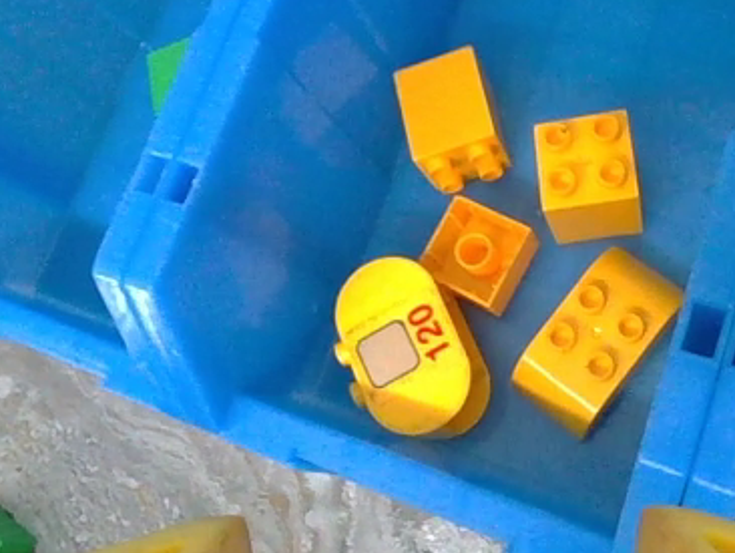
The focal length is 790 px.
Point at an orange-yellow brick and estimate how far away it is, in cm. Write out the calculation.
Pixel: (591, 342)
Edges: (544, 406), (647, 267)
Apparent size = √((647 - 544)² + (406 - 267)²) = 173 px
True size ≈ 5.9 cm
Distance = focal length × true size / apparent size = 790 × 5.9 / 173 = 26.9 cm
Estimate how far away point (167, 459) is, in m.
0.320
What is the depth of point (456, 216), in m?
0.286
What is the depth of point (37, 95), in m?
0.334
